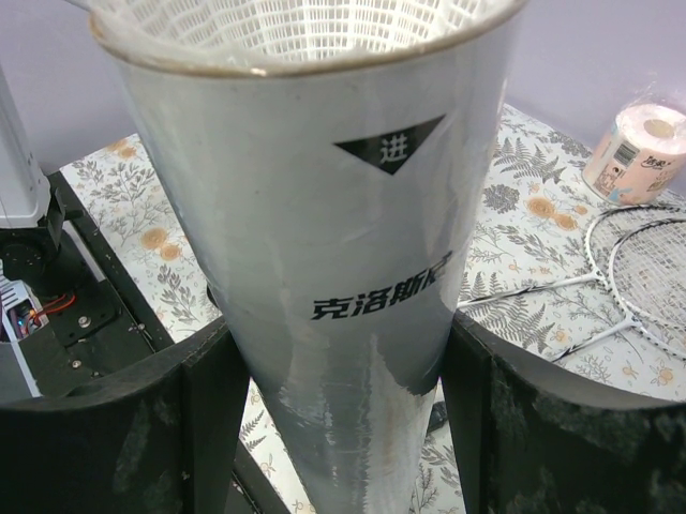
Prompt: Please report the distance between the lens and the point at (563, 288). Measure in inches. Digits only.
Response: 21.4

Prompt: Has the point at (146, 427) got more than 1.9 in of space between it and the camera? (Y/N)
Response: Y

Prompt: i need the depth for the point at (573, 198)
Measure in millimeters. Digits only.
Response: 637

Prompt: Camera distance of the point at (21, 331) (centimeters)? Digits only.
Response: 52.8

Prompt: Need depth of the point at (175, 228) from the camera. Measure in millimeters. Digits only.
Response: 623

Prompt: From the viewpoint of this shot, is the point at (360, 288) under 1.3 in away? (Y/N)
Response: N

